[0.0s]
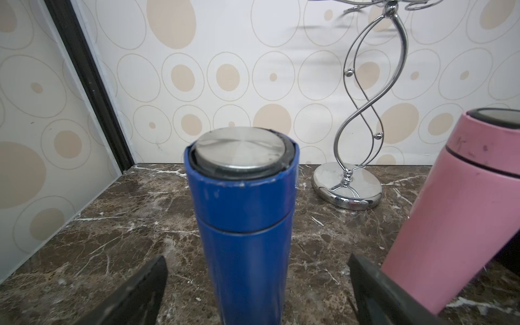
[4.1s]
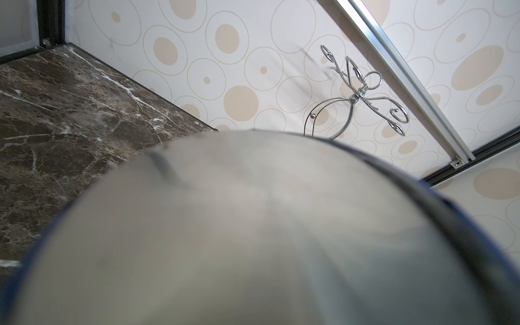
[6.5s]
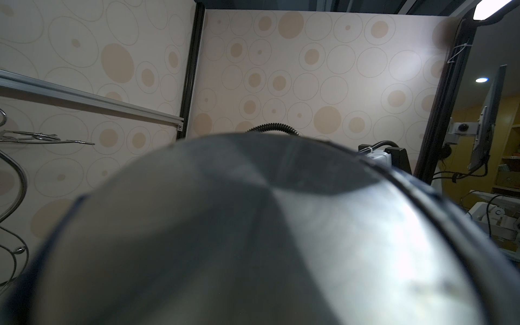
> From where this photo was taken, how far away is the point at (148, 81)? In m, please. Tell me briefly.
About 0.68 m from the camera.
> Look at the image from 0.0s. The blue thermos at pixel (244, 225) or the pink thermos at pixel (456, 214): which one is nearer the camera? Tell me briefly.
the blue thermos
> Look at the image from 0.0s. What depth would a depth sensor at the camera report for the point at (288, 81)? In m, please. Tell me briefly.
Approximately 0.44 m.
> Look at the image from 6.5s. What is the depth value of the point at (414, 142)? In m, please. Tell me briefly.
Close to 0.66 m.
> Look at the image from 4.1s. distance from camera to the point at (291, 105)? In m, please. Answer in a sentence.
The point at (291, 105) sits about 0.55 m away.
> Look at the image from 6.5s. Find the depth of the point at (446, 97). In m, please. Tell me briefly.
About 0.61 m.
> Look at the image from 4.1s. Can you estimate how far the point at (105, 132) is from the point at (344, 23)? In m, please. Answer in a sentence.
They're about 0.55 m apart.
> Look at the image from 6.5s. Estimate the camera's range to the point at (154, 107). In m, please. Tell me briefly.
About 0.73 m.
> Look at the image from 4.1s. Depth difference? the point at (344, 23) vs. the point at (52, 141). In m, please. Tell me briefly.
Approximately 0.14 m.
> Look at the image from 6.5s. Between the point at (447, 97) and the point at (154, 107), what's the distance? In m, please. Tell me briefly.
Roughly 1.06 m.
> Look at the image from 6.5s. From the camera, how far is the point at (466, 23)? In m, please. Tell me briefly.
Roughly 0.58 m from the viewpoint.
